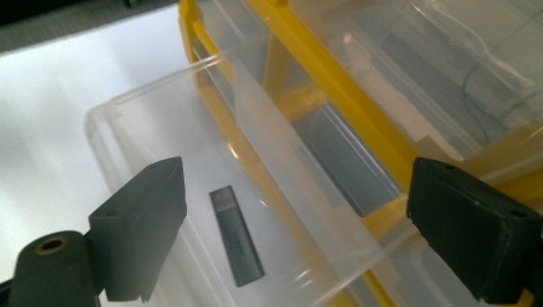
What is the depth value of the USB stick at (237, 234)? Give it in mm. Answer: 176 millimeters
